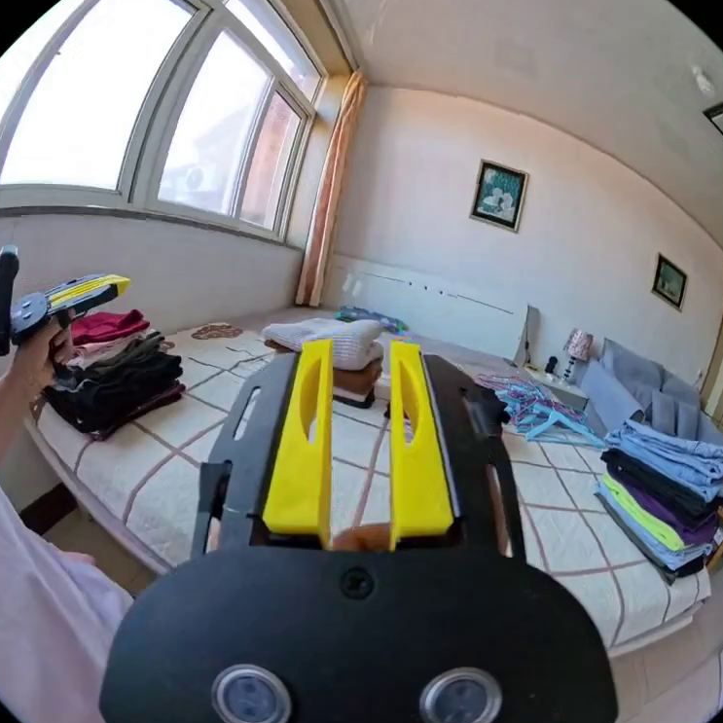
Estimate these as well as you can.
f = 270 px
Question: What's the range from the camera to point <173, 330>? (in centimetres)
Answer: ~115.2 centimetres

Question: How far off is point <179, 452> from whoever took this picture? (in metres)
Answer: ~0.462 metres

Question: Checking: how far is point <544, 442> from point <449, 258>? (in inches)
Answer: ~75.1 inches

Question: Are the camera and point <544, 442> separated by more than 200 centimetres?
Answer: Nope

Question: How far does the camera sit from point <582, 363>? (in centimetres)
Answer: ~207.3 centimetres

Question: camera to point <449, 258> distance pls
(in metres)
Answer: ~2.313 metres

